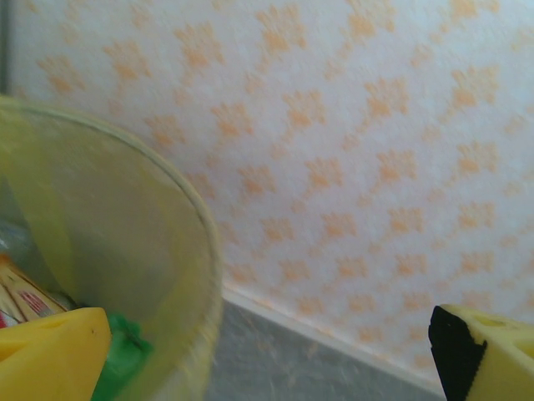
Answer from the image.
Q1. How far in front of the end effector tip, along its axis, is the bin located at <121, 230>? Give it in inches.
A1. The gripper's remaining advance to be level with the bin located at <121, 230> is 8.6 inches.

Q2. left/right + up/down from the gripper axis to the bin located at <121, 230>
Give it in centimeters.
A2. The alignment correction needed for the bin located at <121, 230> in the end effector's frame is 15.0 centimeters left and 10.1 centimeters down.

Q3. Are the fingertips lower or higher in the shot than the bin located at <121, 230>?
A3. The fingertips are lower in the shot.

